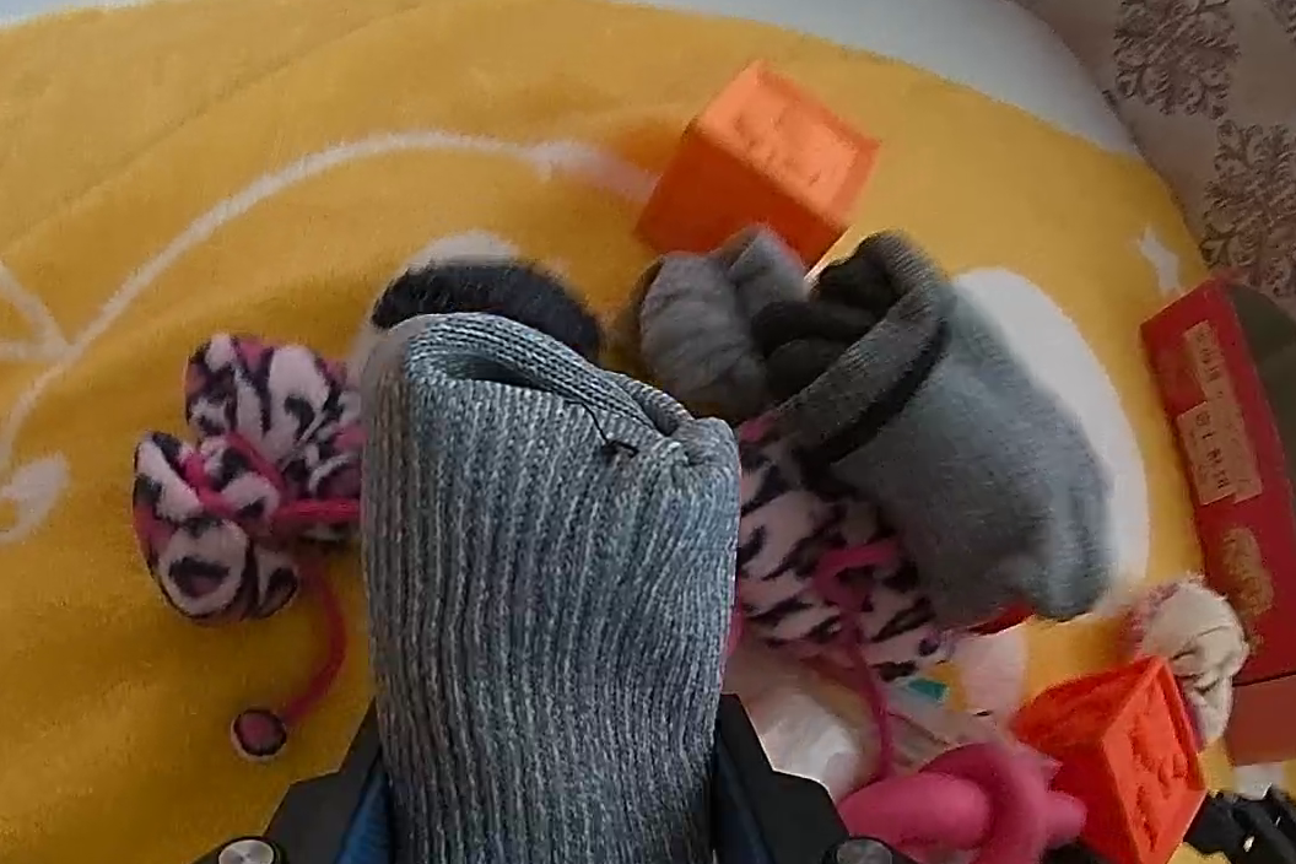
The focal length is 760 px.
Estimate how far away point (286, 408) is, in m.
0.149
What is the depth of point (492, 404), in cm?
8.9
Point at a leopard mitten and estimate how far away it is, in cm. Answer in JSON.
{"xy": [239, 501], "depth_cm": 14.4}
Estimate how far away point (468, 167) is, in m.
0.224
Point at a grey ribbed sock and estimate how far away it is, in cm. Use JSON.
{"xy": [546, 611], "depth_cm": 9.1}
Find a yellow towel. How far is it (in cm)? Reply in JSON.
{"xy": [55, 292], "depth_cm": 17.8}
